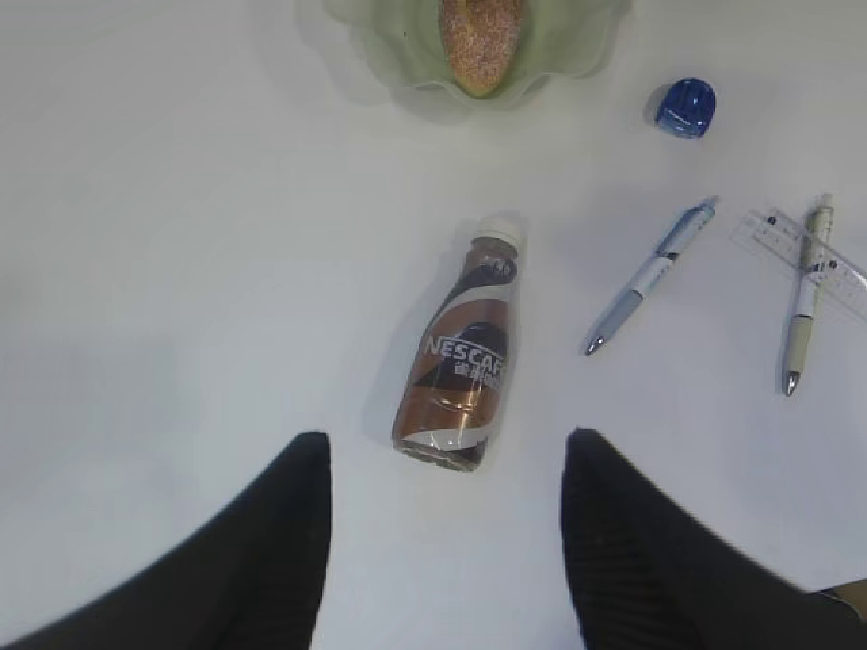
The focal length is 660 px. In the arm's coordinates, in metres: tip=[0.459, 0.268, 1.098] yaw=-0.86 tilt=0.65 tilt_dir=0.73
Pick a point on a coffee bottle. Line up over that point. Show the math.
Coffee bottle: pixel (461, 358)
Spot straight below the gripper: (447, 491)
Error right in the image ≈ 0.008 m
Error up in the image ≈ 0.075 m
Image right, in the arm's axes = (cos(yaw), sin(yaw)) = (cos(-0.86), sin(-0.86)) = (0.652, -0.758)
Image up, in the arm's axes = (-sin(yaw), cos(yaw)) = (0.758, 0.652)
Move = error right × image right + error up × image up = 0.008 × (0.652, -0.758) + 0.075 × (0.758, 0.652) = (0.062, 0.043) m
Target = tip + move = (0.459, 0.268) + (0.062, 0.043) = (0.521, 0.311) m
Length of the move = √(0.062² + 0.043²) = 0.075 m
Already lined up (within 0.02 m)? 0.075 ≥ 0.02, so no
